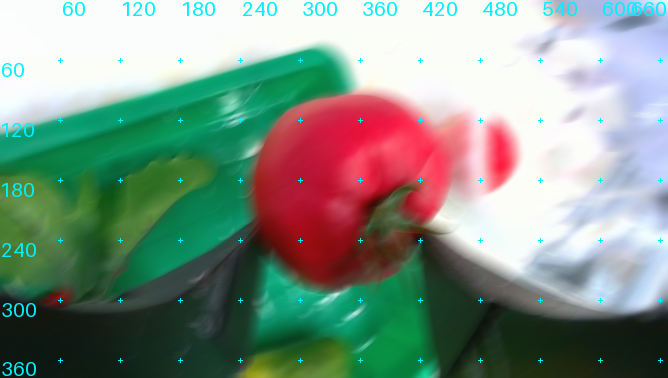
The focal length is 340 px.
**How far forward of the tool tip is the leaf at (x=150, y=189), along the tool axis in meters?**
0.046

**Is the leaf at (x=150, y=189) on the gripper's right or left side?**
left

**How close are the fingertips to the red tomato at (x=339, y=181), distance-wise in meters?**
0.047

